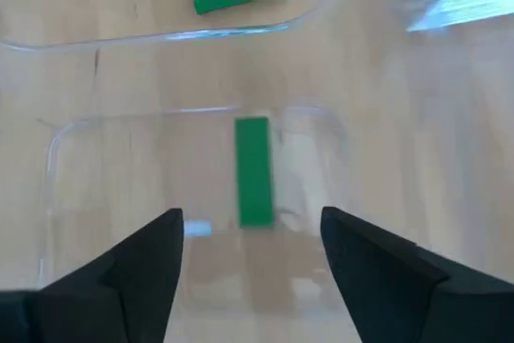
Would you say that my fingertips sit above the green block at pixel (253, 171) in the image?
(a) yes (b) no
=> b
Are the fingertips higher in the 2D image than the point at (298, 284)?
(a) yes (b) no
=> a
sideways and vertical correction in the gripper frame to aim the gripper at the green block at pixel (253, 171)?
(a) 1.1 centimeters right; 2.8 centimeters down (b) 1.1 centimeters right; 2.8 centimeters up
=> a
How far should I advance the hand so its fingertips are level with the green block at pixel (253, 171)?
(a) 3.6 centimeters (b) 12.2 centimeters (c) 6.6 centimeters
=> b
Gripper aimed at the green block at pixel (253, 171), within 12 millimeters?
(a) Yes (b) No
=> b
